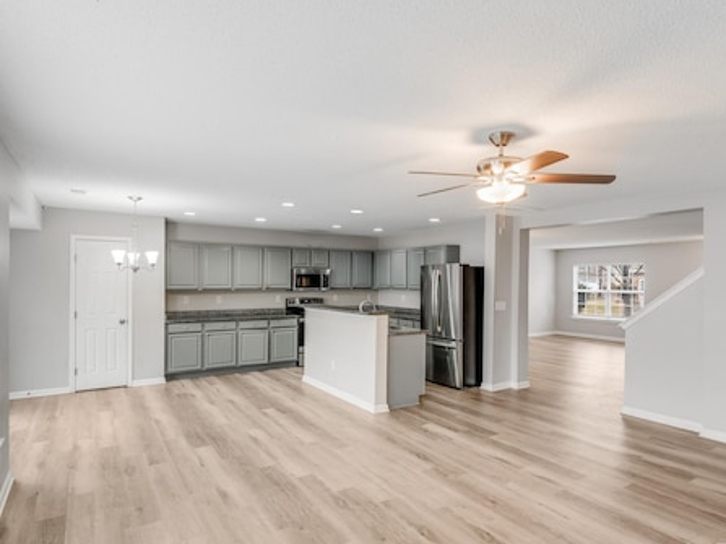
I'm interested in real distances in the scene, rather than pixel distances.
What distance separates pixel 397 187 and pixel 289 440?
2.66 meters

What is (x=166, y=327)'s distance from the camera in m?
6.50

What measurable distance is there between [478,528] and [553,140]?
2516 millimetres

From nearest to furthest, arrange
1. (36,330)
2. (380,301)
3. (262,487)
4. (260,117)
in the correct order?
(260,117) < (262,487) < (36,330) < (380,301)

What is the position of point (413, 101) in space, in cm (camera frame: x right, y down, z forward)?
(27, -90, 238)

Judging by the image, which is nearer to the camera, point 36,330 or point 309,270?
point 36,330

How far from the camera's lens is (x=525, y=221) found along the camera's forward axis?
6.16m

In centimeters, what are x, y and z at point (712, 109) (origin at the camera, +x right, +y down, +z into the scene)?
(190, -88, 243)

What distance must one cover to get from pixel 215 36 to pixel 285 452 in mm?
3200

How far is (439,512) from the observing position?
110 inches

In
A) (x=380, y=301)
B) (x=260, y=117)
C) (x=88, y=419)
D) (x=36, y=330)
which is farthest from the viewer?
(x=380, y=301)

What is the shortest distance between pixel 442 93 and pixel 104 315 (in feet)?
18.5

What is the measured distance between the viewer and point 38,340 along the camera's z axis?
219 inches

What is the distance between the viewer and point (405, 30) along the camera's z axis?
5.68ft

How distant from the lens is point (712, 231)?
433cm

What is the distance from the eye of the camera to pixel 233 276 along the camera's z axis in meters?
7.39

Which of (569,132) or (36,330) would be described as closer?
(569,132)

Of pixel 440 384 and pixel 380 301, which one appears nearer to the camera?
pixel 440 384

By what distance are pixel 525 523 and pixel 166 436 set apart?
10.8 feet

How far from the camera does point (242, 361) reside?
277 inches

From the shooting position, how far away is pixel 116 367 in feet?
19.9

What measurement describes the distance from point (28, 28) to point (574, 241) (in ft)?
33.5

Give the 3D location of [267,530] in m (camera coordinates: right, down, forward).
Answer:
(-0.58, 1.56, 2.57)
